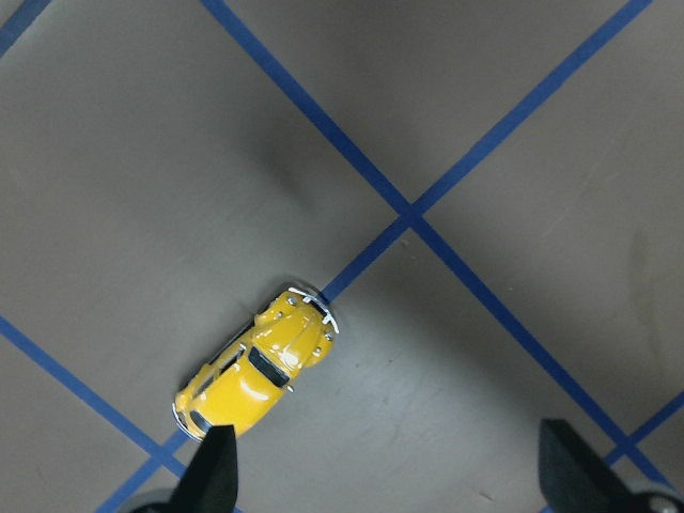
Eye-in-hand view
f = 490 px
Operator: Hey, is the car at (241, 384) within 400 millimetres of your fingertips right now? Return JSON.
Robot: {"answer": true}
